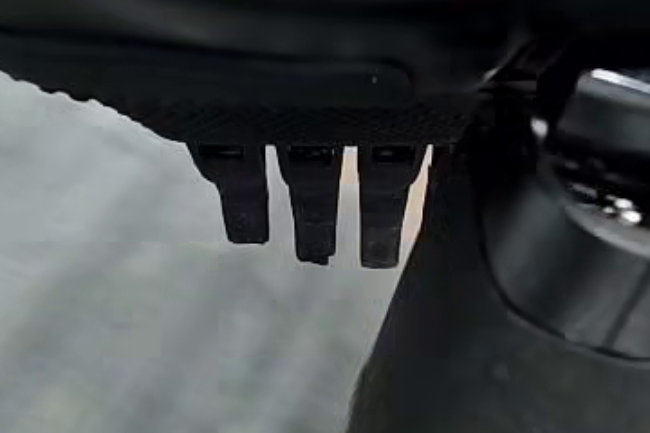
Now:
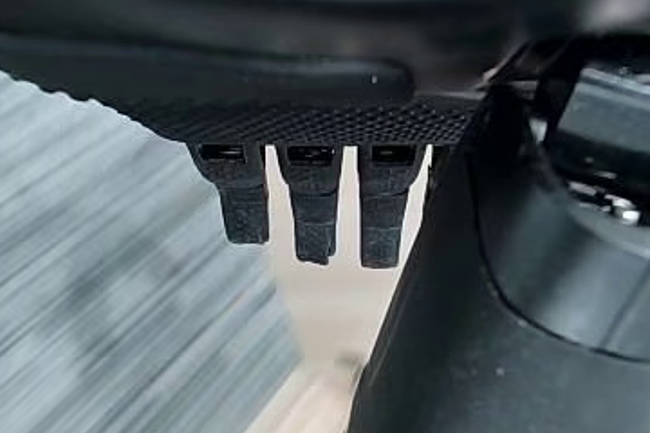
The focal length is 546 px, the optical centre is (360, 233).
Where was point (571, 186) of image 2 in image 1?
on the gripper
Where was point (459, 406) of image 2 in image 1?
on the gripper
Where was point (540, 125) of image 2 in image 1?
on the gripper
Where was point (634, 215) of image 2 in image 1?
on the gripper
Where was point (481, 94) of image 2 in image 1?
on the gripper
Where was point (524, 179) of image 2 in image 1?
on the gripper
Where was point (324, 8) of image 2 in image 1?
on the gripper
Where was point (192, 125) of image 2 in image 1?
on the gripper
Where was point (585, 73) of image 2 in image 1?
on the gripper
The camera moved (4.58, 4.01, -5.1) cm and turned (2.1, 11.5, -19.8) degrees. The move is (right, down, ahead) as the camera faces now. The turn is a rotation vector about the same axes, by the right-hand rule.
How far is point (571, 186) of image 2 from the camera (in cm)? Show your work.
In image 1: it moves with the camera, so can't triangulate
Depth by eye ≈ 6.0 cm
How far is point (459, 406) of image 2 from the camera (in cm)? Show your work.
In image 1: it moves with the camera, so can't triangulate
Depth by eye ≈ 6.6 cm
